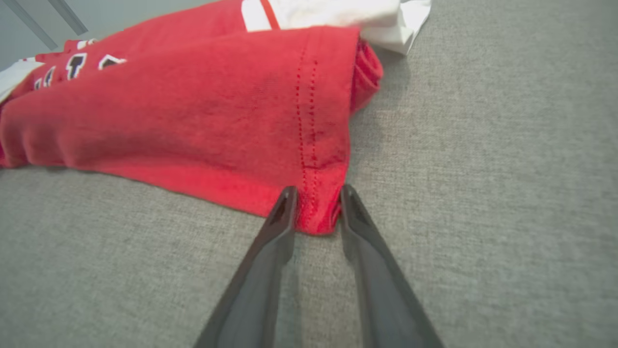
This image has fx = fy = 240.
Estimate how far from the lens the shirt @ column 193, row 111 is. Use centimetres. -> approximately 9.8 cm
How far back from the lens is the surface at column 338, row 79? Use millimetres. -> approximately 78 mm
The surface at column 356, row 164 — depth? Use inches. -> approximately 4.3 in
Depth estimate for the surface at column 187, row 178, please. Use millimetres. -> approximately 115 mm
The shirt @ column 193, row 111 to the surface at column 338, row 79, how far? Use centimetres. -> approximately 6.1 cm
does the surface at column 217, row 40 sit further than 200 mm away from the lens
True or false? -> false
